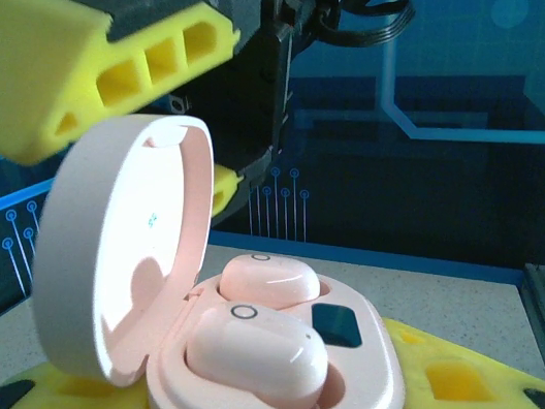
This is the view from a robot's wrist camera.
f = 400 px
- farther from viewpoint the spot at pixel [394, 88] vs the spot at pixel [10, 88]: spot at pixel [394, 88]
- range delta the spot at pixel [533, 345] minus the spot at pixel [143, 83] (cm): 38
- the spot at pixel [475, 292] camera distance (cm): 58
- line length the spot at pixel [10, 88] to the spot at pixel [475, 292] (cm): 62
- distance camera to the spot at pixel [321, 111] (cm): 67
